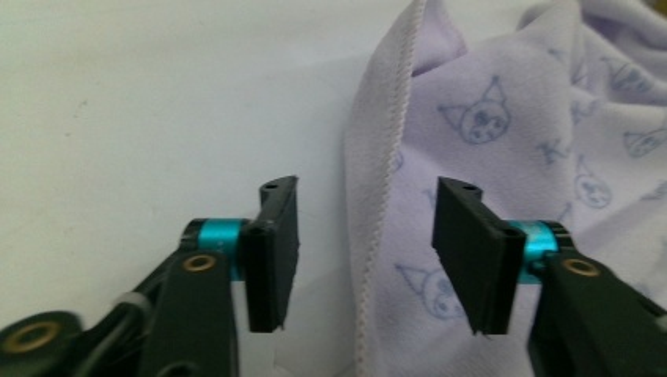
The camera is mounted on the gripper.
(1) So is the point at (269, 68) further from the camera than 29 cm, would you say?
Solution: no
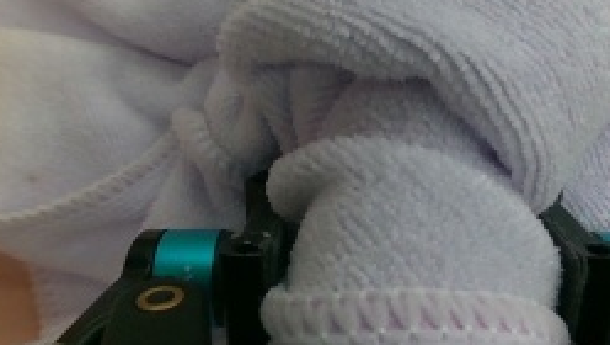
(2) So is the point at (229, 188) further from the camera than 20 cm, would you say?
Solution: no
